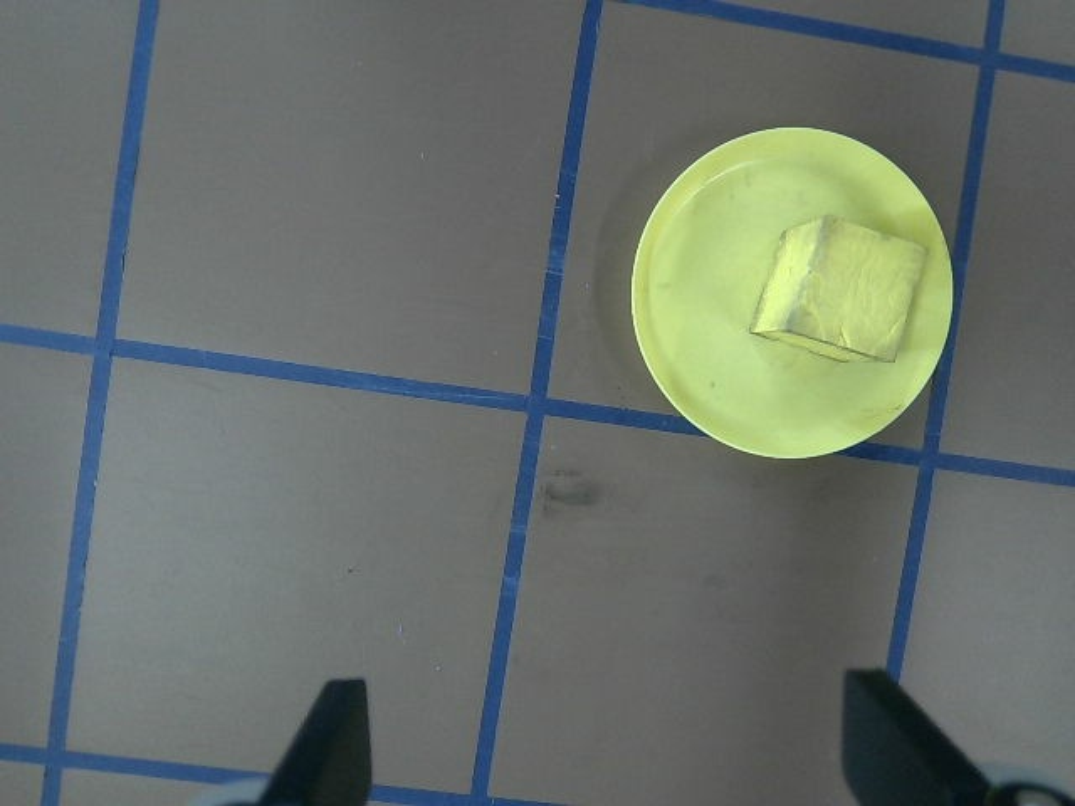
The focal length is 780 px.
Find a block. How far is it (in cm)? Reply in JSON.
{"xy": [837, 294], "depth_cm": 39.4}
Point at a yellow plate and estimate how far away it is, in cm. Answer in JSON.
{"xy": [770, 398], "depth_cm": 45.3}
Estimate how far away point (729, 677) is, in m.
0.466
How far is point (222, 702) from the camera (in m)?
0.448
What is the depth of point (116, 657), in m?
0.443
